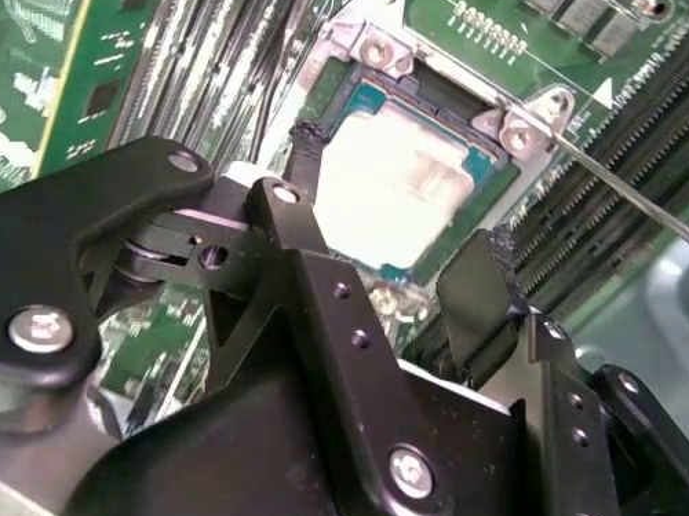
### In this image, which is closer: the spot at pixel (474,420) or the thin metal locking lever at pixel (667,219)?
the spot at pixel (474,420)

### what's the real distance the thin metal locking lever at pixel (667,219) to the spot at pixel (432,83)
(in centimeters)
7 centimeters

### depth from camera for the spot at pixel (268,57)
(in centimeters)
15 centimeters

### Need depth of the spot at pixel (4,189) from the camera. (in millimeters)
175 millimeters

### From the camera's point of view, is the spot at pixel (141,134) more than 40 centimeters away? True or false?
false

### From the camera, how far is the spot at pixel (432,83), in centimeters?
15 centimeters

